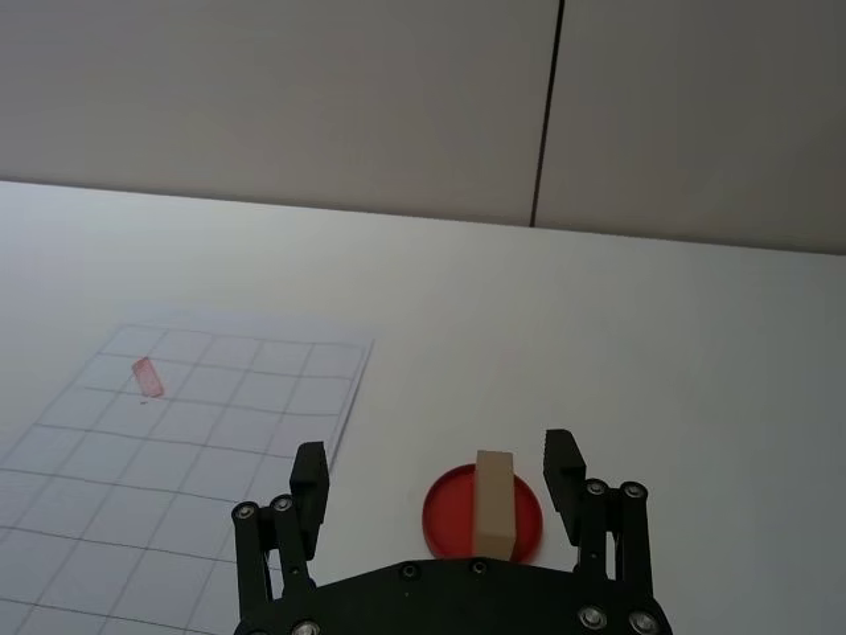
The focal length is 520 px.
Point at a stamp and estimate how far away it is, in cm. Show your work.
Pixel: (492, 503)
Edge pixels: (473, 505), (514, 505)
Span in the image = 514 - 473 = 41 px
Real span: about 1.9 cm
Distance = focal length * real span / span in the image = 520 * 1.9 / 41 = 24.1 cm
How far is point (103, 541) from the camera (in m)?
0.28
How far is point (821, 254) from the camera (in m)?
0.46
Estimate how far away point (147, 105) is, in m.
0.51
